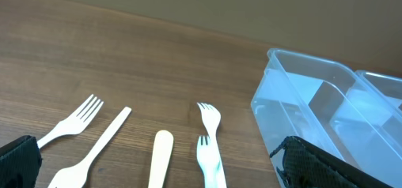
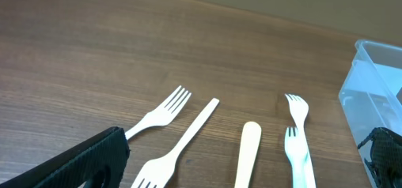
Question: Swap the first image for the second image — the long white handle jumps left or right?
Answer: Right.

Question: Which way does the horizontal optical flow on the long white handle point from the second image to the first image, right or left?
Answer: Left.

